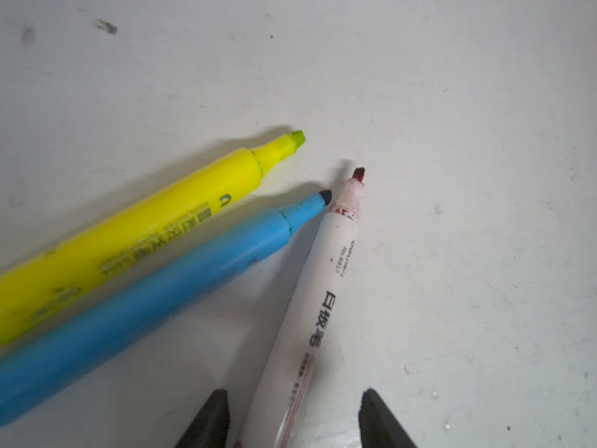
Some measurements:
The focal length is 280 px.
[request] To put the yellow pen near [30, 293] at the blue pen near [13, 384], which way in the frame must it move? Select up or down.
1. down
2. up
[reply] 1
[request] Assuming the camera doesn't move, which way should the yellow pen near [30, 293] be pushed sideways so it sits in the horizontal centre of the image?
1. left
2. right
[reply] 2
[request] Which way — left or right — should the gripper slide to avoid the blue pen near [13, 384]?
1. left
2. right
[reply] 2
